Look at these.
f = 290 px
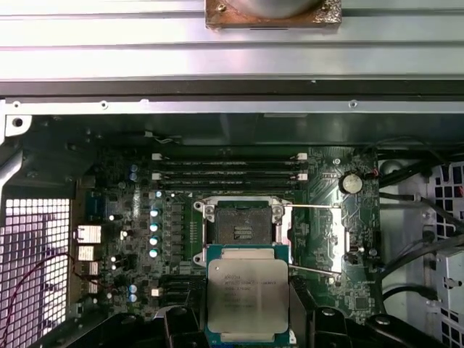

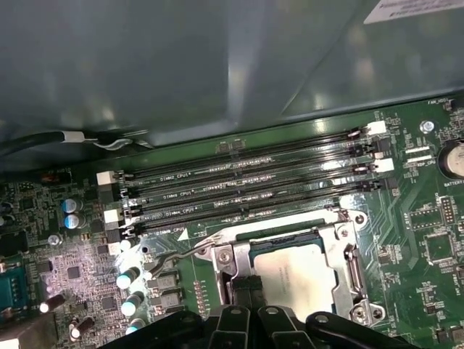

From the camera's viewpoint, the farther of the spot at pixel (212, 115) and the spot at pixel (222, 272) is the spot at pixel (222, 272).
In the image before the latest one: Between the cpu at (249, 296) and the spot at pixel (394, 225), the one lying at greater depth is the spot at pixel (394, 225).
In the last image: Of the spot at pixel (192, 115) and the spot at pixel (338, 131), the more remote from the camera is the spot at pixel (338, 131).
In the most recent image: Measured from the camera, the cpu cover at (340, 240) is 16.3 centimetres away.
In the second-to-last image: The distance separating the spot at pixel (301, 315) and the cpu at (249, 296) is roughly 3.6 centimetres.
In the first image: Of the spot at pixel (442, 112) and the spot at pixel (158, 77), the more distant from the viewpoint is the spot at pixel (158, 77).
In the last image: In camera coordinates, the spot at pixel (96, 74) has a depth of 7.8 centimetres.
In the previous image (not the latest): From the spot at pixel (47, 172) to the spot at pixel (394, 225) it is 33.6 centimetres.
